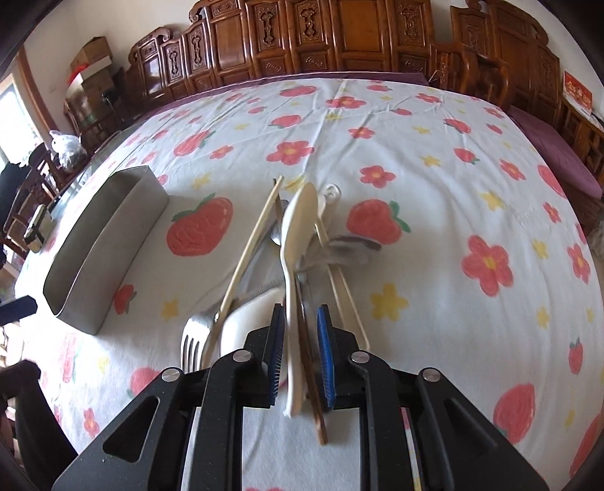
measured distance the surface at (159, 250) to the surface at (201, 106): 48.6 centimeters
measured distance the surface at (219, 292) to the surface at (302, 112): 31.2 centimeters
measured distance the surface at (170, 77) to the surface at (179, 377): 178.7 centimeters
lens-to-surface at (174, 320) distance: 16.6 centimeters
measured depth of the surface at (219, 292): 17.4 centimeters
the surface at (170, 77) distance from lens: 103.8 centimeters
